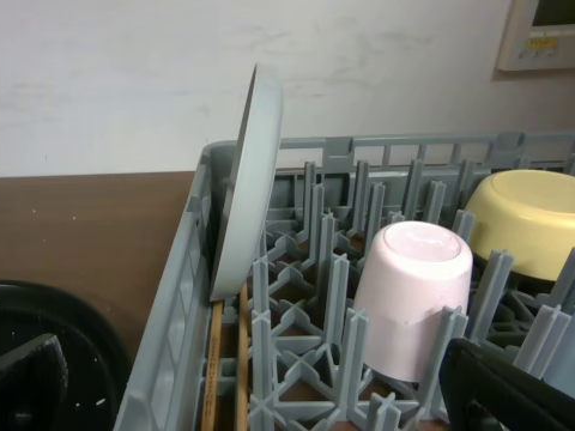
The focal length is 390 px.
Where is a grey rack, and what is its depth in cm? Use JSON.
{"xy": [179, 335], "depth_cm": 22.7}
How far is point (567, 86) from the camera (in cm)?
56.8
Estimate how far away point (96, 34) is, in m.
0.54
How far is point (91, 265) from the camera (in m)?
0.42
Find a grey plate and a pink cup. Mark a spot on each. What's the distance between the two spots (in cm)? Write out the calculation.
Grey plate: pixel (248, 181), depth ~ 22.5 cm
Pink cup: pixel (412, 301), depth ~ 22.2 cm
Difference in the image plane ~ 11.6 cm
Depth difference = 22.5 - 22.2 = 0.3 cm
Total distance = sqrt(difference in the image plane**2 + depth difference**2) = sqrt(11.6**2 + 0.3**2) = 11.6 cm
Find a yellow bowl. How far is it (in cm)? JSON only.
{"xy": [545, 220], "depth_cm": 28.3}
